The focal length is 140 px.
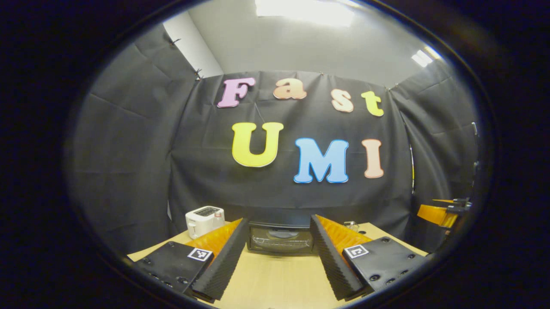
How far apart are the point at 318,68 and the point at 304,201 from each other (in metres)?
2.377

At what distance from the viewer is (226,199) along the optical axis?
844 mm

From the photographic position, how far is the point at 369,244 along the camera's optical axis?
0.057 meters

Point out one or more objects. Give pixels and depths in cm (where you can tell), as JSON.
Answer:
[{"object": "white plastic toaster", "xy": [204, 220], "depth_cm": 50.5}, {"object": "light wooden table", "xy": [279, 279]}]

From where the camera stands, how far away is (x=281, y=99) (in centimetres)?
94.2

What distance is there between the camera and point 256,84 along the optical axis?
0.991m

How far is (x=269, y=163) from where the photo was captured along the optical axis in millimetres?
867

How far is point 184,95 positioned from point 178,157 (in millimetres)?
636

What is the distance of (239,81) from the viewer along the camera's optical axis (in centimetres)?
100.7

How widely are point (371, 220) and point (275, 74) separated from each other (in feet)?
5.232

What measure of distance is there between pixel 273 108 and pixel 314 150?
0.445 metres

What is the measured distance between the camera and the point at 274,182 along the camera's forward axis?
2.781ft

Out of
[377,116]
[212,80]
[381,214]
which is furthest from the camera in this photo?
[212,80]

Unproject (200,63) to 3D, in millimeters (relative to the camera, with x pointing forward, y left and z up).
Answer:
(1352, 1111, 1602)

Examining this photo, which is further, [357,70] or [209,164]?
[357,70]

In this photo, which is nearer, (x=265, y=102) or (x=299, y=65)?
(x=265, y=102)

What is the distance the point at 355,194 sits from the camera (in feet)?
2.600

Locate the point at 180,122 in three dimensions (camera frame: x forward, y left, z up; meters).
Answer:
(0.909, 0.786, 0.325)
